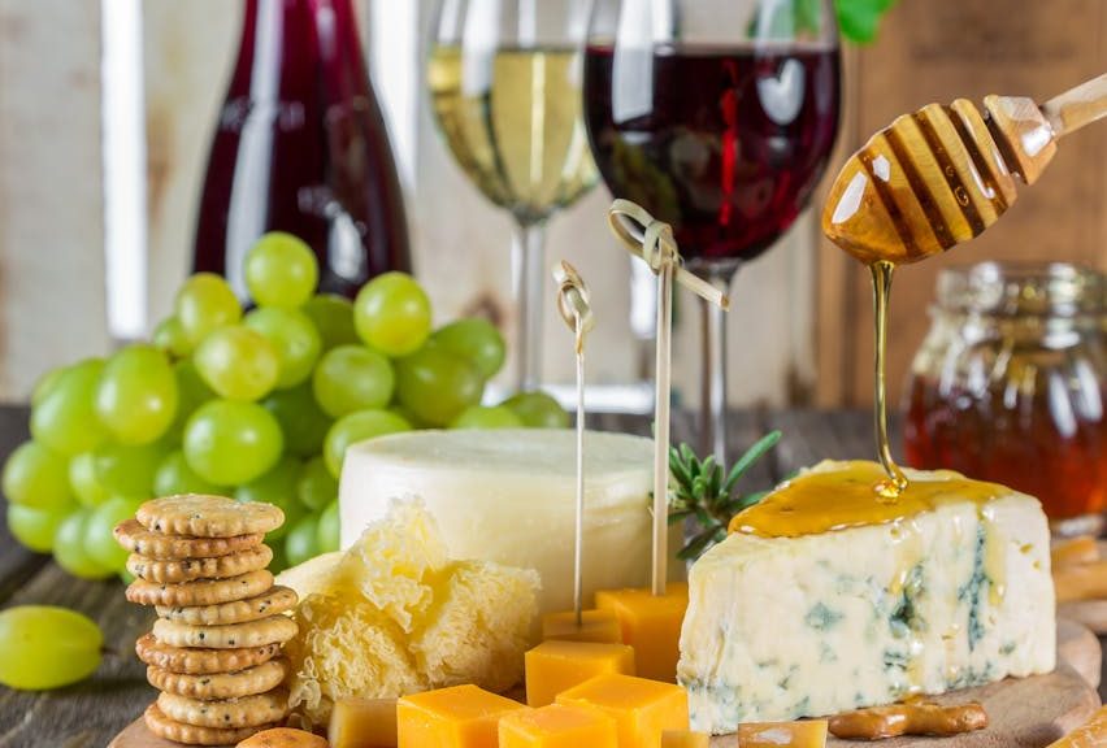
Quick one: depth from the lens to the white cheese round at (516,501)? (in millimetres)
Somewhere near 742 mm.

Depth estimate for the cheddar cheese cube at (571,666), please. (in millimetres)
Depth: 668 mm.

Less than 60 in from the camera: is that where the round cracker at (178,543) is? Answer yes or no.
yes

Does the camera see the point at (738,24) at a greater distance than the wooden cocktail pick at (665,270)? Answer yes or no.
yes

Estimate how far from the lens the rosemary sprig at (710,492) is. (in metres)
0.768 m from the camera.

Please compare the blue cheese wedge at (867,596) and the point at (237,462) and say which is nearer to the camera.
The blue cheese wedge at (867,596) is nearer the lens.

